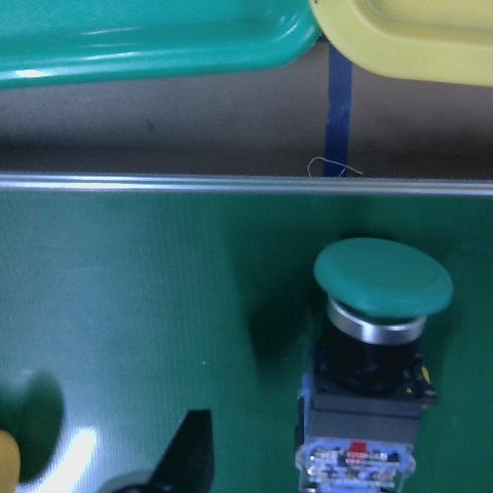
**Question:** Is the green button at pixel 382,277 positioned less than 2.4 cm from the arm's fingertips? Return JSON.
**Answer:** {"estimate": false}

